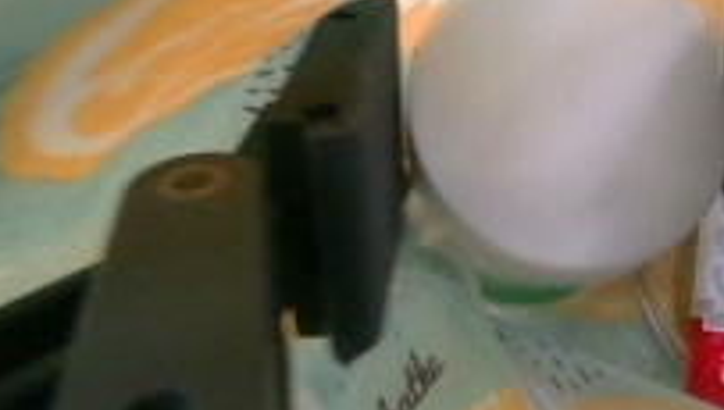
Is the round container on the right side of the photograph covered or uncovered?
It appears covered.
nearer the camera? point 126,41 or point 369,98
point 369,98
From where this photo was taken, how far away is point 640,194, in cm? Round it.
approximately 9cm
Of the two, point 622,361 and point 233,190, which one is farther back?
point 622,361
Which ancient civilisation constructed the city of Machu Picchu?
Machu Picchu was constructed by the Inca civilisation in the fifteenth century.
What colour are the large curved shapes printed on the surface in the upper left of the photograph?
The large curved shapes are orange with pale markings.
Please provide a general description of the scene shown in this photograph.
The photograph is a blurry close-up of dark gripper parts beside a container with a pale round top. They appear above a patterned surface bearing orange shapes, small dark dashes and some script lettering. Part of a red and white object is visible at the right edge.
How far back from the lens is the white round lid at 568,133, in cm? Round it.
approximately 9cm
